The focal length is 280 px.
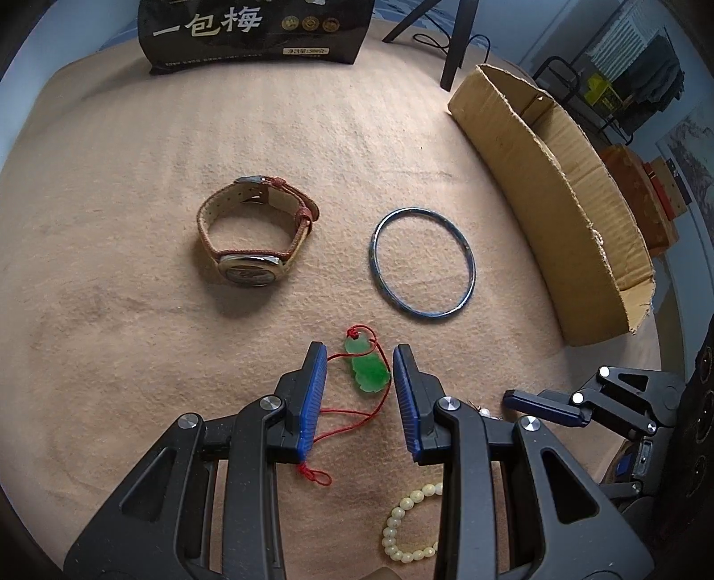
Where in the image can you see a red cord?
(352,426)

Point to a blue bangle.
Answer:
(422,262)

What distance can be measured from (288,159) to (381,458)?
18.7cm

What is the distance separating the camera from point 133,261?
117 mm

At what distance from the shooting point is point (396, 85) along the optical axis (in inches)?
9.07

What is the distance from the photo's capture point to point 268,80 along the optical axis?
189mm

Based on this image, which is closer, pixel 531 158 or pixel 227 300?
pixel 227 300

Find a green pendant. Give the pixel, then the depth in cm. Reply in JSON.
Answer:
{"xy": [367, 371], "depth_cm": 13.4}

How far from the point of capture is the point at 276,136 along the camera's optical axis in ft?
0.552

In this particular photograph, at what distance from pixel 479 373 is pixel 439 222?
0.101 meters

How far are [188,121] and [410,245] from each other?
19.1 centimetres

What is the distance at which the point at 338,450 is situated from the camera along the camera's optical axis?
11.8 cm

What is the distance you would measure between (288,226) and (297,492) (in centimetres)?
14.4

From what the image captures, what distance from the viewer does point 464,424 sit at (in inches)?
2.70

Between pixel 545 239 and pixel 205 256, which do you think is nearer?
pixel 205 256

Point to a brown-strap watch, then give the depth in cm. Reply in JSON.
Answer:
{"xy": [257, 237], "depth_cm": 14.2}

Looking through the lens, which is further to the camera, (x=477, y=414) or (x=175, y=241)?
(x=175, y=241)

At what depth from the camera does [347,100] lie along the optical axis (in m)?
0.200

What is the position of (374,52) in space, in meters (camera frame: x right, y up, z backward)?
(0.021, 0.284, -0.254)

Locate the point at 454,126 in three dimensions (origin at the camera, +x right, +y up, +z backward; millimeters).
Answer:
(93, 150, -224)

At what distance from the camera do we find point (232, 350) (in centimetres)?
12.1
